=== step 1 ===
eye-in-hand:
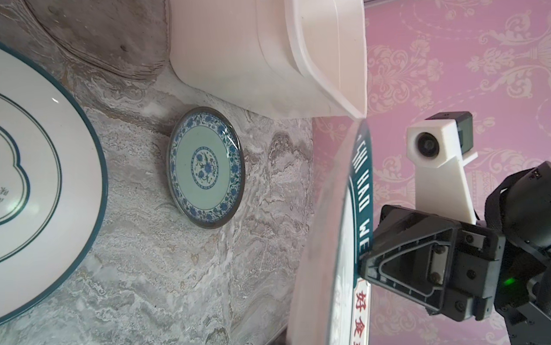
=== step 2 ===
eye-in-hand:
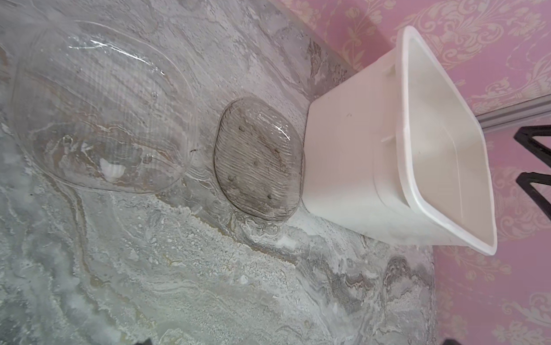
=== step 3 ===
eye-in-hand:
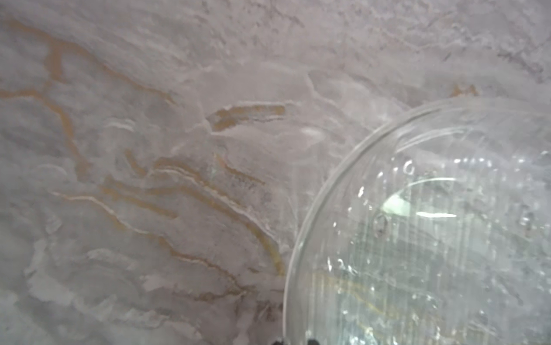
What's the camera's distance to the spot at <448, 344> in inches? 4.5 inches
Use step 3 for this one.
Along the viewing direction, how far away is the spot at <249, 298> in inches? 3.9 inches
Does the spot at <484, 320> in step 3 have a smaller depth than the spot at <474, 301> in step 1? Yes
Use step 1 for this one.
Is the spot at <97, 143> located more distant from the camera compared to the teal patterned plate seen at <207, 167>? No
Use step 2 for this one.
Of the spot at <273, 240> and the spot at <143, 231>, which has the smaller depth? The spot at <143, 231>
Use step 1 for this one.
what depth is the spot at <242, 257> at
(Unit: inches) 19.0 inches
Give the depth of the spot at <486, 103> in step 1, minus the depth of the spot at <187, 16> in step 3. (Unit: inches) 22.6 inches
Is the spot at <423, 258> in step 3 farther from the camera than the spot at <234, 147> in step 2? No
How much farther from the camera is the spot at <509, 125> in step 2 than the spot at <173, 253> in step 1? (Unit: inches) 13.8 inches
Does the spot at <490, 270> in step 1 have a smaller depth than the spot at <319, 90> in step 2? Yes
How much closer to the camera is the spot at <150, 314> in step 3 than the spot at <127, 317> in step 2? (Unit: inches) 6.7 inches
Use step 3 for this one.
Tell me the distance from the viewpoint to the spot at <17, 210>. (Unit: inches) 3.4 inches
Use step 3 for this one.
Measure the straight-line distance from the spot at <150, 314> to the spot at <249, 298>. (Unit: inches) 1.2 inches
